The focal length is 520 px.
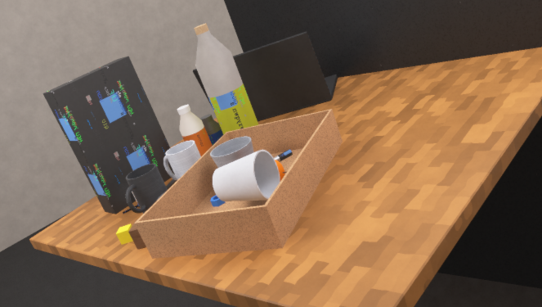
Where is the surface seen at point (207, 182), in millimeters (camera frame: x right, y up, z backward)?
(-134, -60, -1087)

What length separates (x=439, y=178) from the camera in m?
0.82

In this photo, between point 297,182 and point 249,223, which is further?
point 297,182

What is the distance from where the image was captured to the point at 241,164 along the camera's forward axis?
89.1 cm

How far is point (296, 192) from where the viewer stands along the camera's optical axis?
0.86 m

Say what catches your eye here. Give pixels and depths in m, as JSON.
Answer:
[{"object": "cup", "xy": [243, 178], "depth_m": 0.878}, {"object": "mug", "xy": [145, 187], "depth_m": 1.071}, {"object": "bottle", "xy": [222, 83], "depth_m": 1.176}, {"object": "box", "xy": [109, 128], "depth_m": 1.163}]

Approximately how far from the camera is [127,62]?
119.3 cm

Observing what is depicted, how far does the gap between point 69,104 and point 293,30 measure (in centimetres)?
76.1

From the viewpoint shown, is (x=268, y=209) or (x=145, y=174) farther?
(x=145, y=174)

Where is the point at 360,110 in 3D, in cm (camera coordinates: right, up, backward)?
(21.0, 10.2, -124.6)

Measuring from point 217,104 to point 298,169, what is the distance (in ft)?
1.25

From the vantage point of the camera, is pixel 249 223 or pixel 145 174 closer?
pixel 249 223

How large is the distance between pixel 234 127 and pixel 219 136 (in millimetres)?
87

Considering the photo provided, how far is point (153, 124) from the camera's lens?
124.0cm

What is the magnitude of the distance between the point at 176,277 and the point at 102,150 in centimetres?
45.1

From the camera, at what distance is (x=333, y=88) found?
1.47m

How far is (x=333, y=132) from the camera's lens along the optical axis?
3.480 ft

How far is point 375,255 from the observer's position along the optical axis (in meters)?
0.69
